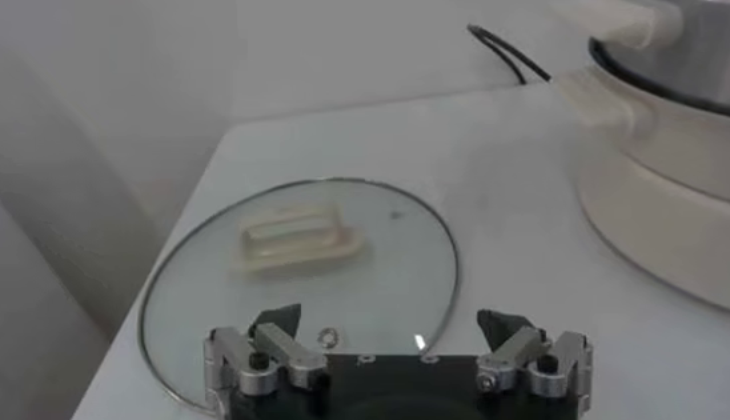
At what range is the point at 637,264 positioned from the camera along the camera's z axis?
1.176 feet

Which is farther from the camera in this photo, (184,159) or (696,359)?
(184,159)

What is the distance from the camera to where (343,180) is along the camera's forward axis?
1.645 ft

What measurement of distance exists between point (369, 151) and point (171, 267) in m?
0.27

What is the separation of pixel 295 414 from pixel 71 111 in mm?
701

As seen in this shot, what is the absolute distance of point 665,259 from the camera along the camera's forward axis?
32.4cm

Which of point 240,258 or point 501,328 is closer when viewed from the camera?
point 501,328

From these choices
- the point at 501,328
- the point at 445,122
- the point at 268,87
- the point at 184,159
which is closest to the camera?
the point at 501,328

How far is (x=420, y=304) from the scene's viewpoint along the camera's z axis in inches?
13.73

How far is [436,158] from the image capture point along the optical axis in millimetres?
528

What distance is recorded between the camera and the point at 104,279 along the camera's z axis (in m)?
0.86

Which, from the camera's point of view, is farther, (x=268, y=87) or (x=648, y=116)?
(x=268, y=87)

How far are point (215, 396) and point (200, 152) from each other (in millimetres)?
601

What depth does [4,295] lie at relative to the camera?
1.890ft

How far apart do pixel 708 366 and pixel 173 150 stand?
2.308 feet

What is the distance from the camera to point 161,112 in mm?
661

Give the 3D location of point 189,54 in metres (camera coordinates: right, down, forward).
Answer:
(-0.246, -0.218, 0.613)

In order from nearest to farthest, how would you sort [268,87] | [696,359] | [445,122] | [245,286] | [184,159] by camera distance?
[696,359] < [245,286] < [445,122] < [268,87] < [184,159]

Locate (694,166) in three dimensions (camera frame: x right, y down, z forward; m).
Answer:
(0.215, -0.029, 0.282)

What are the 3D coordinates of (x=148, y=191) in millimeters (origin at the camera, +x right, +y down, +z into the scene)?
(-367, -32, 742)

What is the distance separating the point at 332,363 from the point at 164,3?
58.3 centimetres

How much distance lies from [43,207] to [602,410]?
0.87 m

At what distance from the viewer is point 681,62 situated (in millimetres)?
267
